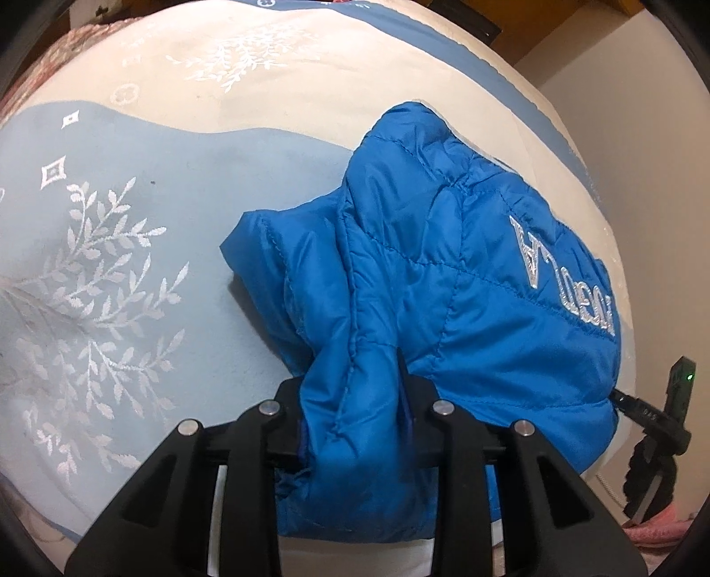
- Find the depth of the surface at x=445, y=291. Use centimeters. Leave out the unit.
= 12.3
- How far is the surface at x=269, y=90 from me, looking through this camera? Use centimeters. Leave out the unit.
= 18.2
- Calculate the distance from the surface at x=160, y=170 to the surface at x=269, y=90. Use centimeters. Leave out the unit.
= 11.8
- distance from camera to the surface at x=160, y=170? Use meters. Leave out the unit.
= 0.138
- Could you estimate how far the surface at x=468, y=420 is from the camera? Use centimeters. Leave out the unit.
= 6.8
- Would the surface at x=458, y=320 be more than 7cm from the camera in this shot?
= yep
